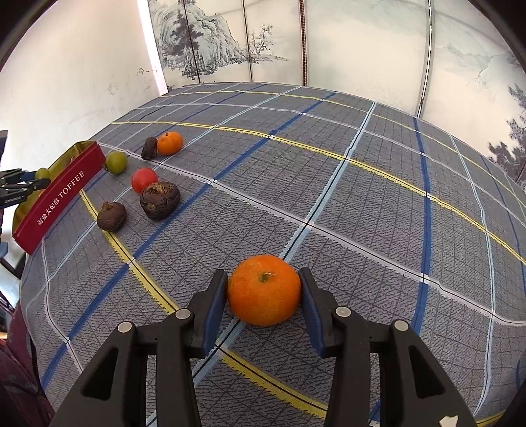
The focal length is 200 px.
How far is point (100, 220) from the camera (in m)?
0.158
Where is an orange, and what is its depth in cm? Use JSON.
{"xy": [264, 289], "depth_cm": 9.5}
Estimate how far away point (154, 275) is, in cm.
13.6
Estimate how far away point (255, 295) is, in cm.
9.4
